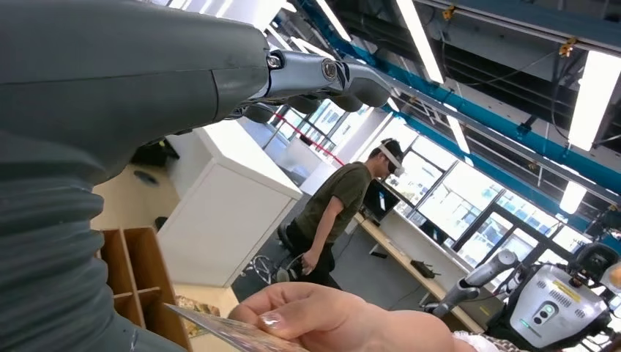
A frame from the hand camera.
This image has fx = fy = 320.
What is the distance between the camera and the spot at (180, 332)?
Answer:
About 296 mm.
